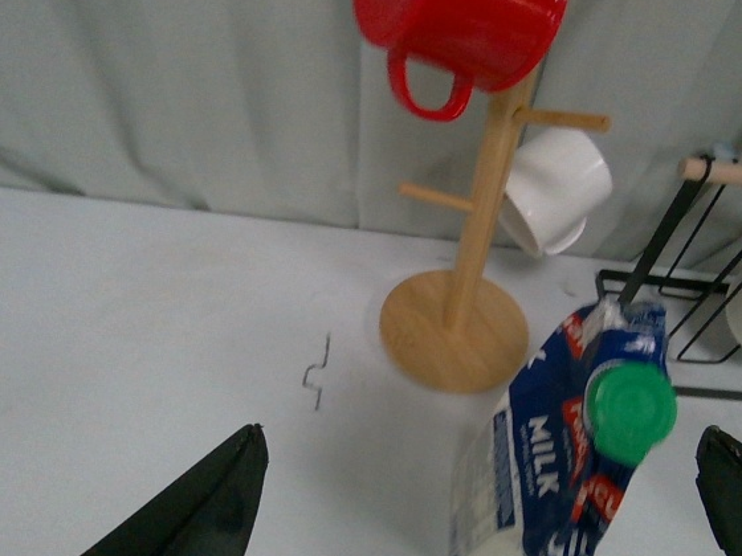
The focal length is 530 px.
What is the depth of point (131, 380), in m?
0.39
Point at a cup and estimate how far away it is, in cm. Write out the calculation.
Location: (561, 179)
Edge pixels: (509, 233), (595, 146)
Span in pixels = √((595 − 509)² + (233 − 146)²) = 122 px
Physical span ≈ 8.5 cm
Distance = focal length × physical span ÷ span in pixels = 530 × 8.5 ÷ 122 = 36.9 cm
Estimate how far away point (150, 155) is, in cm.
44.7
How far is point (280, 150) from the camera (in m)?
0.43
